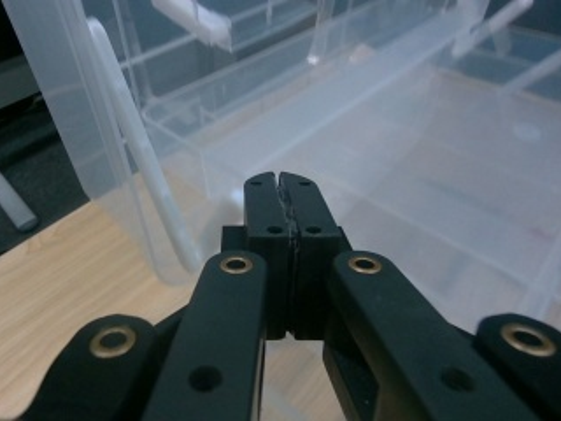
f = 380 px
The photo places the spot at pixel (55, 256) at a depth of 35 cm.
Seen from the camera, of the spot at pixel (107, 265) and the spot at pixel (62, 206) the further one is the spot at pixel (62, 206).
The range from the camera to the spot at pixel (2, 104) is 134 cm.
The Euclidean distance from the spot at pixel (107, 265) to the spot at pixel (2, 104) measures 141 cm.
Seen from the camera, the spot at pixel (18, 118) lies at a depth of 173 cm.
